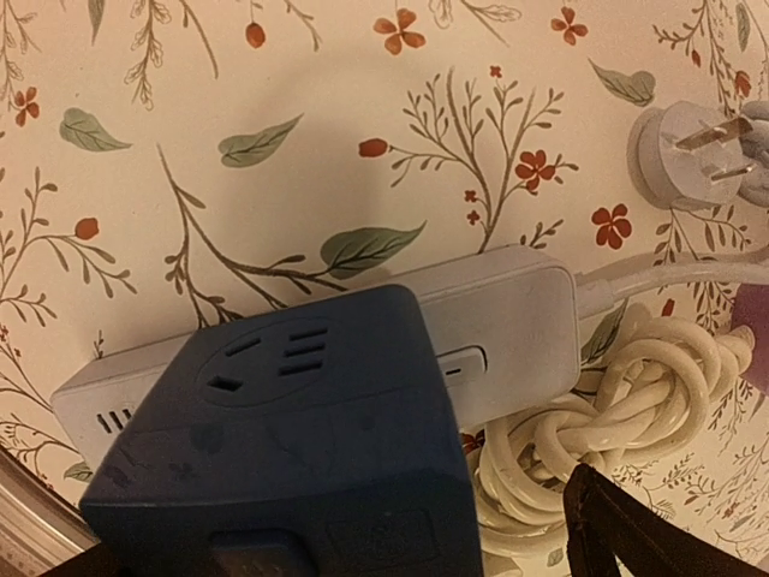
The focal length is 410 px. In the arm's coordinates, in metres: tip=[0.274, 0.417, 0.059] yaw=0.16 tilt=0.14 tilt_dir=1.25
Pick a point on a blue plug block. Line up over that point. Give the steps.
Blue plug block: pixel (288, 445)
Going straight down, the gripper lands at: (380, 395)
Gap right in the image: about -0.016 m
Gap up in the image: about 0.041 m, after correcting for the viewing angle (in raw pixels, the point is below the landing spot)
Image right, in the arm's axes = (cos(yaw), sin(yaw)) = (cos(0.16), sin(0.16)) = (0.987, 0.159)
Image up, in the arm's axes = (-sin(yaw), cos(yaw)) = (-0.159, 0.987)
Move = gap right * image right + gap up * image up = -0.016 * (0.987, 0.159) + 0.041 * (-0.159, 0.987) = (-0.022, 0.038) m
Goal = tip + move = (0.274, 0.417) + (-0.022, 0.038) = (0.252, 0.455) m
Length of the move = sqrt((-0.022)^2 + 0.038^2) = 0.044 m
Lined up before moving (within 0.02 m)? 0.044 >= 0.02, so no
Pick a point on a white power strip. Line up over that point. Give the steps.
White power strip: pixel (505, 313)
Going straight down, the gripper lands at: (380, 395)
Gap right in the image: about 0.032 m
Gap up in the image: about 0.040 m
Image right, in the arm's axes = (cos(yaw), sin(yaw)) = (cos(0.16), sin(0.16)) = (0.987, 0.159)
Image up, in the arm's axes = (-sin(yaw), cos(yaw)) = (-0.159, 0.987)
Move = gap right * image right + gap up * image up = 0.032 * (0.987, 0.159) + 0.040 * (-0.159, 0.987) = (0.025, 0.045) m
Goal = tip + move = (0.274, 0.417) + (0.025, 0.045) = (0.299, 0.462) m
Length of the move = sqrt(0.025^2 + 0.045^2) = 0.051 m
Lined up before moving (within 0.02 m)? 0.051 >= 0.02, so no
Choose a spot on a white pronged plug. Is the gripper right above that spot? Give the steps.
White pronged plug: pixel (685, 150)
Going straight down, the gripper lands at: (380, 395)
Gap right in the image: about 0.096 m
Gap up in the image: about 0.087 m
Image right, in the arm's axes = (cos(yaw), sin(yaw)) = (cos(0.16), sin(0.16)) = (0.987, 0.159)
Image up, in the arm's axes = (-sin(yaw), cos(yaw)) = (-0.159, 0.987)
Move = gap right * image right + gap up * image up = 0.096 * (0.987, 0.159) + 0.087 * (-0.159, 0.987) = (0.081, 0.101) m
Goal = tip + move = (0.274, 0.417) + (0.081, 0.101) = (0.355, 0.518) m
Length of the move = sqrt(0.081^2 + 0.101^2) = 0.129 m
Lined up (within 0.02 m)? 0.129 >= 0.02, so no
